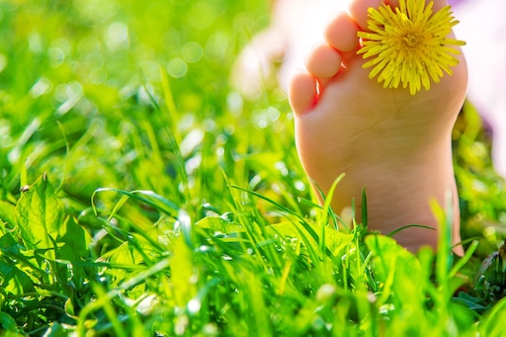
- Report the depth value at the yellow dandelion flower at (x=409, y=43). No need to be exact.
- roughly 0.41 m
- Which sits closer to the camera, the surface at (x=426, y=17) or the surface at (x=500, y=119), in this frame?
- the surface at (x=426, y=17)
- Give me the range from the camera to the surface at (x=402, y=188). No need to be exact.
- roughly 0.43 m
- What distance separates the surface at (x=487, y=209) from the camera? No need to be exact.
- roughly 0.49 m
